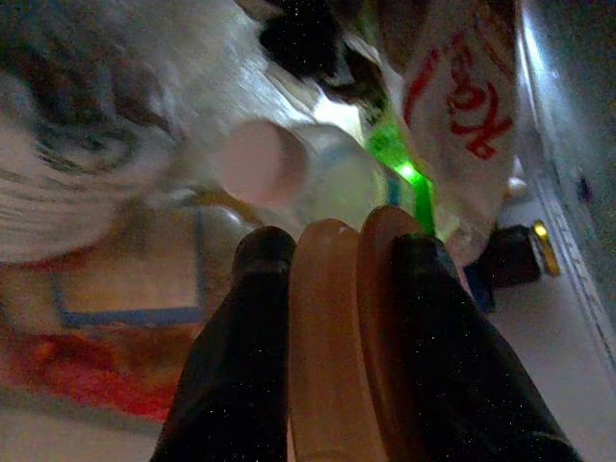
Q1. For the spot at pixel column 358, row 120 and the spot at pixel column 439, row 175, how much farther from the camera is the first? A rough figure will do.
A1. 88 mm

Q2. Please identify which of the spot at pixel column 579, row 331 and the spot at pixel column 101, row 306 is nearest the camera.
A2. the spot at pixel column 101, row 306

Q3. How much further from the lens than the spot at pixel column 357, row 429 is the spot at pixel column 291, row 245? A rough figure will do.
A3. 26 mm

